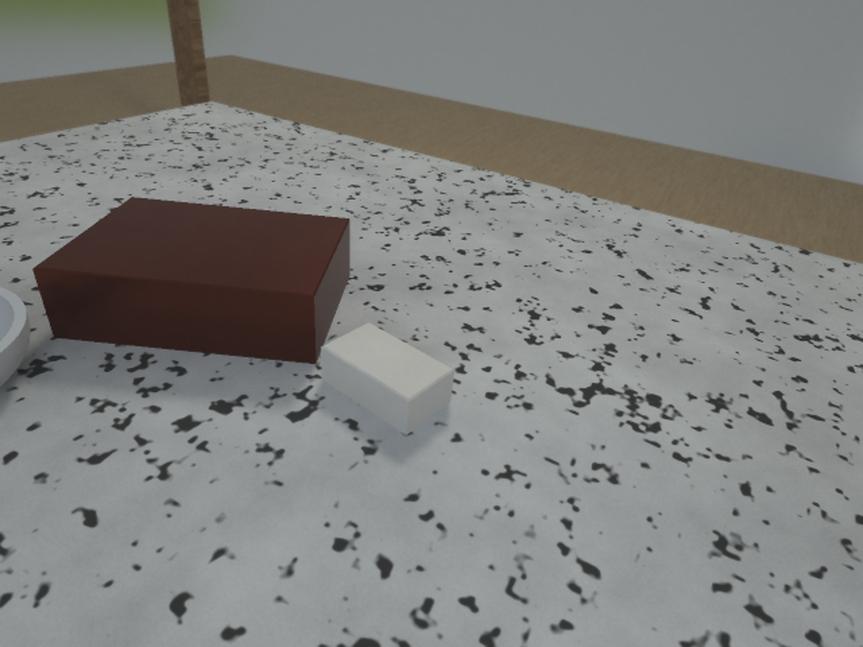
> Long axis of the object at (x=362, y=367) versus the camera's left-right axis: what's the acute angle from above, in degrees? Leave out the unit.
40
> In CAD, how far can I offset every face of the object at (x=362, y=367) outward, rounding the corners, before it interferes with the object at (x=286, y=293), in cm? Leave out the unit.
1
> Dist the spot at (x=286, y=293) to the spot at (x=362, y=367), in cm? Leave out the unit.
5
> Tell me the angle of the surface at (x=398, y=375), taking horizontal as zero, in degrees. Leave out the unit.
0
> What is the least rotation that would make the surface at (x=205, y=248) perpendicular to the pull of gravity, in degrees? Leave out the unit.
0
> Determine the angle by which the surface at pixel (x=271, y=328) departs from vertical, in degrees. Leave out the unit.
0
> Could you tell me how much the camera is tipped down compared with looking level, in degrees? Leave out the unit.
32
